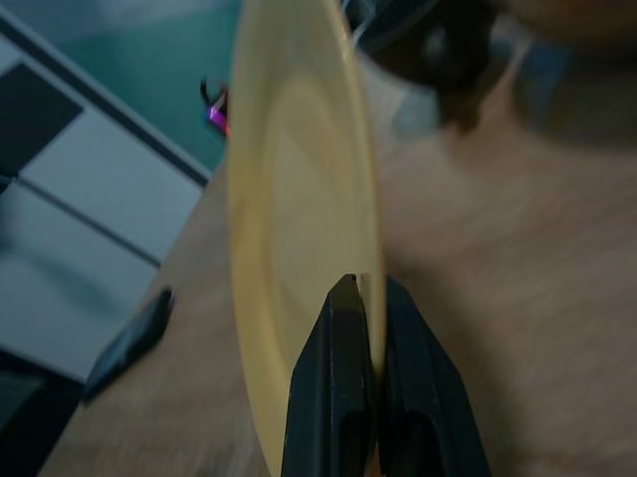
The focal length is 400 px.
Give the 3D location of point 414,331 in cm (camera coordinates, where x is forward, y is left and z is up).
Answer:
(7.6, -1.8, -1.8)

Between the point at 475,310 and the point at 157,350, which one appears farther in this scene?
the point at 157,350

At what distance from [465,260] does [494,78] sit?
0.129 metres

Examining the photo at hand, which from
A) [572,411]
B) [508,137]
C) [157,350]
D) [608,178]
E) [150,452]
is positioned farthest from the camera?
[157,350]

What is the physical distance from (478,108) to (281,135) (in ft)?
0.388

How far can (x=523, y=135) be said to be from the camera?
0.621ft

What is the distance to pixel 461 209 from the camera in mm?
188

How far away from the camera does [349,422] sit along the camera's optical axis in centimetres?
6.4

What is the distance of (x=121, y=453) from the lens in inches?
11.77

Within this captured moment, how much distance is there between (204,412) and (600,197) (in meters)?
0.235

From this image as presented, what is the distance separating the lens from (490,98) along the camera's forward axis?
0.226 m

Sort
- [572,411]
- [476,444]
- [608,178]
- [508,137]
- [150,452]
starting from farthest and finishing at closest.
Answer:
[150,452] > [508,137] > [608,178] > [572,411] > [476,444]

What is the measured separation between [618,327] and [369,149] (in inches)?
3.58

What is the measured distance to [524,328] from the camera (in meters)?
0.131

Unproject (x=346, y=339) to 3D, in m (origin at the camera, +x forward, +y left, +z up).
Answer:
(0.074, -0.005, -0.019)

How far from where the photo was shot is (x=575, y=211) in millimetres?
142

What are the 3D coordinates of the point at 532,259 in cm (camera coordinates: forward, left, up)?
(14.3, -7.7, -1.0)

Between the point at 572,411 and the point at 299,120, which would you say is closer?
the point at 572,411

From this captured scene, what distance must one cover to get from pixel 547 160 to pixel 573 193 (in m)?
0.025

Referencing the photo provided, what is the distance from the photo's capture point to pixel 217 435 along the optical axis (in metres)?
0.222

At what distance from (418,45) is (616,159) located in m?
0.136

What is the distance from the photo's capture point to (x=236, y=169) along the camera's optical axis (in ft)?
0.741

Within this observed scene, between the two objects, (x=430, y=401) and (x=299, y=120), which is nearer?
(x=430, y=401)
